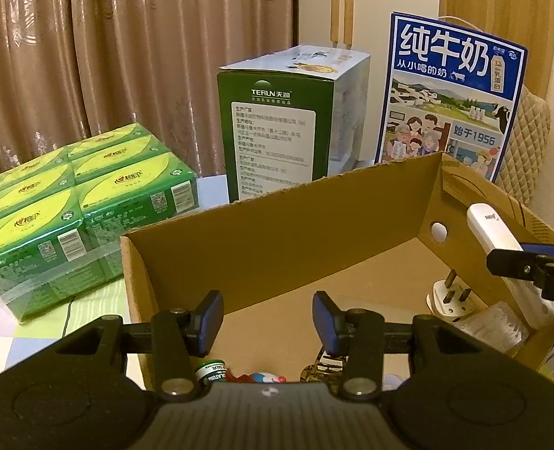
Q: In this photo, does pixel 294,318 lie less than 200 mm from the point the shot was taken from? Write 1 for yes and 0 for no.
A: 0
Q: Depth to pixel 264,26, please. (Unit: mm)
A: 1108 mm
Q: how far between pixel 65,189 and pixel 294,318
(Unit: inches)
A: 11.8 in
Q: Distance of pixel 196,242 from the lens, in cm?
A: 22.7 cm
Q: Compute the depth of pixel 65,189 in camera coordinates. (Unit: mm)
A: 306 mm
